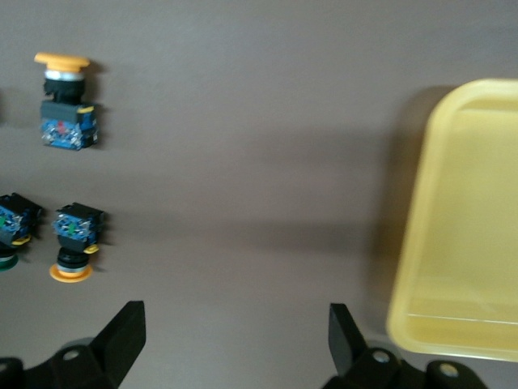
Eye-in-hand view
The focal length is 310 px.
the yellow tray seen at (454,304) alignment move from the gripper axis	21.7 centimeters to the right and 7.4 centimeters down
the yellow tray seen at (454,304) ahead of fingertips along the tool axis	15.5 centimeters
